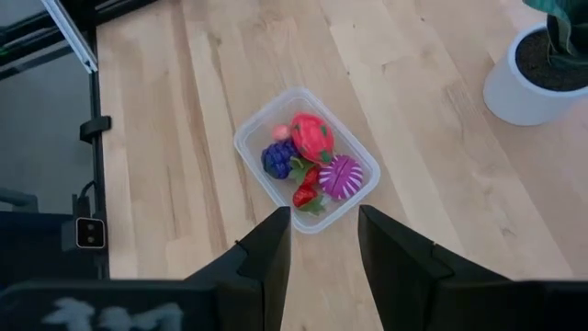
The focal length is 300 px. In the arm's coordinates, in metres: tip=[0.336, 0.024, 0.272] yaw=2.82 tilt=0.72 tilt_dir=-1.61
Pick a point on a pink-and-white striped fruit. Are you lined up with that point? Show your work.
Pink-and-white striped fruit: pixel (342, 174)
Going straight down, the gripper lands at: (357, 252)
Error right in the picture ≈ -0.010 m
Error up in the picture ≈ 0.087 m
Picture right, in the arm's axes = (cos(yaw), sin(yaw)) = (cos(2.82), sin(2.82)) = (-0.949, 0.316)
Picture up, in the arm's axes = (-sin(yaw), cos(yaw)) = (-0.316, -0.949)
Move = error right * picture right + error up * picture up = -0.010 * (-0.949, 0.316) + 0.087 * (-0.316, -0.949) = (-0.018, -0.086) m
Target = tip + move = (0.336, 0.024) + (-0.018, -0.086) = (0.318, -0.062) m
Length of the move = sqrt((-0.018)^2 + (-0.086)^2) = 0.088 m
Lined up (within 0.02 m)? 0.088 >= 0.02, so no
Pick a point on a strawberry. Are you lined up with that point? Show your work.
Strawberry: pixel (307, 199)
Going straight down, the gripper lands at: (357, 252)
Error right in the picture ≈ -0.056 m
Error up in the picture ≈ 0.063 m
Picture right, in the arm's axes = (cos(yaw), sin(yaw)) = (cos(2.82), sin(2.82)) = (-0.949, 0.316)
Picture up, in the arm's axes = (-sin(yaw), cos(yaw)) = (-0.316, -0.949)
Move = error right * picture right + error up * picture up = -0.056 * (-0.949, 0.316) + 0.063 * (-0.316, -0.949) = (0.033, -0.077) m
Target = tip + move = (0.336, 0.024) + (0.033, -0.077) = (0.369, -0.053) m
Length of the move = sqrt(0.033^2 + (-0.077)^2) = 0.084 m
Lined up (within 0.02 m)? 0.084 >= 0.02, so no
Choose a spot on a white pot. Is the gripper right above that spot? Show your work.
White pot: pixel (527, 105)
Going straight down, the gripper lands at: (357, 252)
Error right in the picture ≈ 0.200 m
Error up in the picture ≈ 0.156 m
Picture right, in the arm's axes = (cos(yaw), sin(yaw)) = (cos(2.82), sin(2.82)) = (-0.949, 0.316)
Picture up, in the arm's axes = (-sin(yaw), cos(yaw)) = (-0.316, -0.949)
Move = error right * picture right + error up * picture up = 0.200 * (-0.949, 0.316) + 0.156 * (-0.316, -0.949) = (-0.239, -0.085) m
Target = tip + move = (0.336, 0.024) + (-0.239, -0.085) = (0.097, -0.061) m
Length of the move = sqrt((-0.239)^2 + (-0.085)^2) = 0.254 m
Lined up (within 0.02 m)? 0.254 >= 0.02, so no
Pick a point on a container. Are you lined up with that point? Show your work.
Container: pixel (297, 100)
Going straight down, the gripper lands at: (357, 252)
Error right in the picture ≈ -0.066 m
Error up in the picture ≈ 0.194 m
Picture right, in the arm's axes = (cos(yaw), sin(yaw)) = (cos(2.82), sin(2.82)) = (-0.949, 0.316)
Picture up, in the arm's axes = (-sin(yaw), cos(yaw)) = (-0.316, -0.949)
Move = error right * picture right + error up * picture up = -0.066 * (-0.949, 0.316) + 0.194 * (-0.316, -0.949) = (0.001, -0.205) m
Target = tip + move = (0.336, 0.024) + (0.001, -0.205) = (0.337, -0.181) m
Length of the move = sqrt(0.001^2 + (-0.205)^2) = 0.205 m
Lined up (within 0.02 m)? 0.205 >= 0.02, so no
